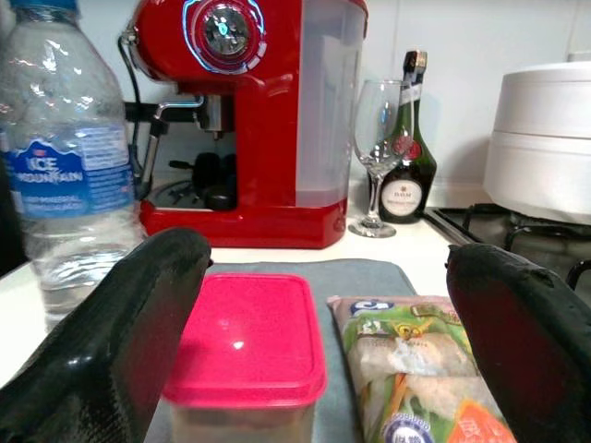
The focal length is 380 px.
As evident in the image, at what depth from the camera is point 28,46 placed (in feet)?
0.563

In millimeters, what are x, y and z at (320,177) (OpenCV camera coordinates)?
(29, -44, 417)

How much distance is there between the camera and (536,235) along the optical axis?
44.3 cm

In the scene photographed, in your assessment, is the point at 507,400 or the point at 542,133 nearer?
the point at 507,400

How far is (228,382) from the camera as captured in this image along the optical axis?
0.136 m

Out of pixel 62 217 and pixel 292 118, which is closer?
pixel 62 217

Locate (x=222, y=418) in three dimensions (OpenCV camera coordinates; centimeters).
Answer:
(-2.6, 7.3, 13.5)

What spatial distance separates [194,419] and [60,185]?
0.124 m

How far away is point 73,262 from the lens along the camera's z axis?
7.62 inches

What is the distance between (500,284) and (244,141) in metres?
0.348

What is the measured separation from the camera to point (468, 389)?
187mm

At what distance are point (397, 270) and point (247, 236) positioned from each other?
6.74 inches

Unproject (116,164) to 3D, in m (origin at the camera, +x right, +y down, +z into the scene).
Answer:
(-0.094, -0.028, 0.197)

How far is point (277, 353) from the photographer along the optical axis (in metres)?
0.152

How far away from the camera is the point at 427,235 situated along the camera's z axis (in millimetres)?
518

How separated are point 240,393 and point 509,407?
8.8 centimetres

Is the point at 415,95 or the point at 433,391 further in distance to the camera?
the point at 415,95

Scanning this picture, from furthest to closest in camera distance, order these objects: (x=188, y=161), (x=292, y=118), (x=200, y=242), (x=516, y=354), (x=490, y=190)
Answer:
(x=188, y=161) > (x=490, y=190) > (x=292, y=118) > (x=200, y=242) > (x=516, y=354)

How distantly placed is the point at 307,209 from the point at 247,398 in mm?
301

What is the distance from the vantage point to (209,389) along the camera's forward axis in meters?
0.132

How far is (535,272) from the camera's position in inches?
2.91

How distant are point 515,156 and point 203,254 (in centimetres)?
46.4

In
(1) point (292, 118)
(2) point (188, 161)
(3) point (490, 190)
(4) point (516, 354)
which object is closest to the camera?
(4) point (516, 354)
